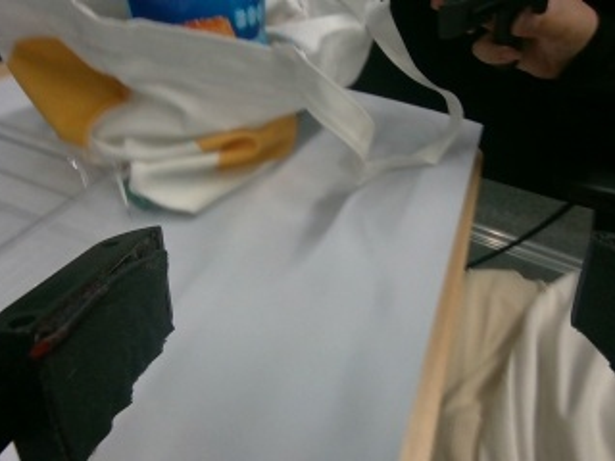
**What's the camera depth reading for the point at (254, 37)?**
38.8 cm

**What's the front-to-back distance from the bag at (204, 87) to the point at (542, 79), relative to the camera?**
11.1 cm

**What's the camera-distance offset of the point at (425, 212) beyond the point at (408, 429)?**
13.7 cm

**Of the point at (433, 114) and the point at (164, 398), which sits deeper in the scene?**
the point at (433, 114)

